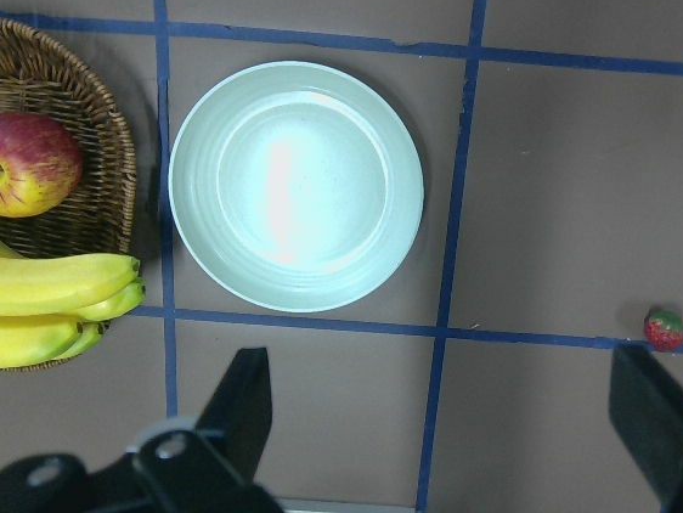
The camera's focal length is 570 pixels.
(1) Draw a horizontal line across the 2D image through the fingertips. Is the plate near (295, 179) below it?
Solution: No.
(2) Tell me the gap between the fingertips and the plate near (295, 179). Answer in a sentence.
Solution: It measures 31.8 centimetres.
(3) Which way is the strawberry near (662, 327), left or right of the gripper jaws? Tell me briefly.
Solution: Confirmed: right.
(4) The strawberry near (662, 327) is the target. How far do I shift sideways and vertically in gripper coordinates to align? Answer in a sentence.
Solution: It's 20.2 centimetres to the right and 11.5 centimetres down.
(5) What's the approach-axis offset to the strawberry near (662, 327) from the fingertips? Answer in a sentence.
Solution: The strawberry near (662, 327) is 30.3 centimetres ahead.
